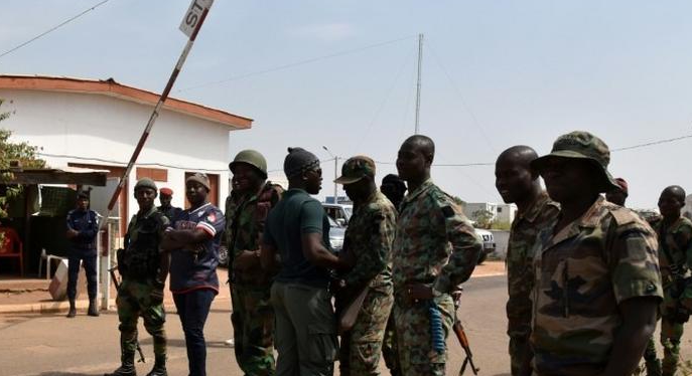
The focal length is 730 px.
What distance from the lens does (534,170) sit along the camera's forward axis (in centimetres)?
291

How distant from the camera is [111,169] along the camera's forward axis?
17.5 metres

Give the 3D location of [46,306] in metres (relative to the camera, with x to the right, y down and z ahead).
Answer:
(-4.56, 1.81, 11.15)

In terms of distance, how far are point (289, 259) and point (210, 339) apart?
488cm

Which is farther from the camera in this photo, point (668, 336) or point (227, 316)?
point (227, 316)

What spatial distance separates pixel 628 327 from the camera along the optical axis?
2.47m

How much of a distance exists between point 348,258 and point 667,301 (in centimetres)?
280

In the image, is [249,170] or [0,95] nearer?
[249,170]

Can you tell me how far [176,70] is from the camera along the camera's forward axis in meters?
9.39

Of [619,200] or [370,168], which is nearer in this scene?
[370,168]

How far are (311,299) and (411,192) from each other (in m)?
0.90

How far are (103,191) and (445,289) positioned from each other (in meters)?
10.9

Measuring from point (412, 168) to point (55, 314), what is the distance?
8378 mm

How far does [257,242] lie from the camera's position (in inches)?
210

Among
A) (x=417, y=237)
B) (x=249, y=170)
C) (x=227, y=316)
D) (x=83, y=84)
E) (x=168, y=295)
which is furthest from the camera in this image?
(x=83, y=84)

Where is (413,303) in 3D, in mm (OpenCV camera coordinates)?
(396, 677, 4295)

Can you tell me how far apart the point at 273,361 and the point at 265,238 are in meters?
1.04

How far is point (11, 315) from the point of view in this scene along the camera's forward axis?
10832 millimetres

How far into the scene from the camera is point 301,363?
14.6ft

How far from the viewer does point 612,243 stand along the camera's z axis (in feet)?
8.35

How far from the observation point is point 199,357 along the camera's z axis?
5938 mm

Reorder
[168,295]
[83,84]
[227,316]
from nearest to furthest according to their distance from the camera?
[227,316] < [168,295] < [83,84]

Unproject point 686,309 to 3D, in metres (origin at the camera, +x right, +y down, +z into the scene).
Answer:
(2.65, 0.94, 5.70)
